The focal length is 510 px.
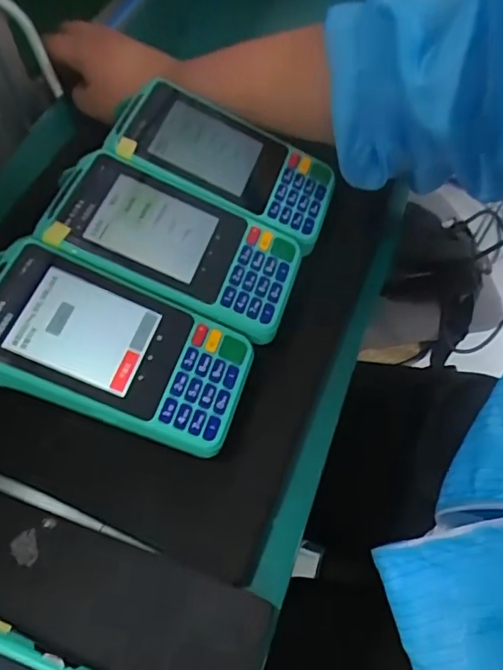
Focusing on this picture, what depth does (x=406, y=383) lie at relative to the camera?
510mm

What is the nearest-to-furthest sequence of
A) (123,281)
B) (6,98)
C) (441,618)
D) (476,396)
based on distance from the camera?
(441,618), (123,281), (6,98), (476,396)

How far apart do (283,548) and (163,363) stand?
11.9cm

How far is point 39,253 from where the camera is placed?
0.919ft

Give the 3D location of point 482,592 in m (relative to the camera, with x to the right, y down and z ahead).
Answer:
(0.090, 0.101, 0.200)

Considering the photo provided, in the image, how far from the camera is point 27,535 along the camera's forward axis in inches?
10.36

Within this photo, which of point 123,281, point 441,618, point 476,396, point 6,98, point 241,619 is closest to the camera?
point 441,618

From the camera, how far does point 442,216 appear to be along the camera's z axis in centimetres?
61.4

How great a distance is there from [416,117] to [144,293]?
0.587 ft

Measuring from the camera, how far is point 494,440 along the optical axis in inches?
9.50

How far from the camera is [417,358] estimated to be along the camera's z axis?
693mm

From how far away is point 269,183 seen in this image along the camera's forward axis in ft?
1.27

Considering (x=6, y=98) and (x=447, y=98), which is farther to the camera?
(x=6, y=98)

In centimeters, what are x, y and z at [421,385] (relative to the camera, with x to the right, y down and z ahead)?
(16.7, 4.9, 50.1)

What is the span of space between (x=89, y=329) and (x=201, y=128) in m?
0.17

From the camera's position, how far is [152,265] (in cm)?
29.5

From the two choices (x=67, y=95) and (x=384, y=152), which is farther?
(x=67, y=95)

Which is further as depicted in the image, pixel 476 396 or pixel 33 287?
pixel 476 396

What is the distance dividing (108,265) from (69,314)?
0.04m

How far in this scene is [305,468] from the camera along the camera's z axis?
0.30 meters

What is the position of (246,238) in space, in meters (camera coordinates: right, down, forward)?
(-0.003, -0.060, 0.321)

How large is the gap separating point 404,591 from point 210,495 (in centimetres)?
11.3

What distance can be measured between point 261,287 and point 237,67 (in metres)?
0.17
